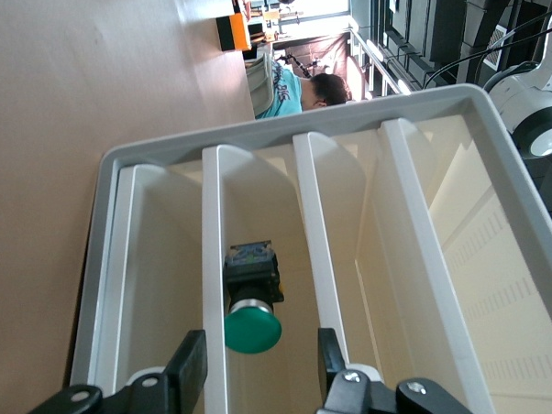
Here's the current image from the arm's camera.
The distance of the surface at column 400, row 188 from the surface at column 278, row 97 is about 155.1 cm.
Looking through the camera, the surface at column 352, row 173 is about 31.6 cm away.
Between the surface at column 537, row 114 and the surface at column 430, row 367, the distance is 58.8 cm.
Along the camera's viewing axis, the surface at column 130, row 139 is 33.0 cm out.
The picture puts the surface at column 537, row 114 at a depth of 60.5 cm.
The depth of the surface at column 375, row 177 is 31.0 cm.
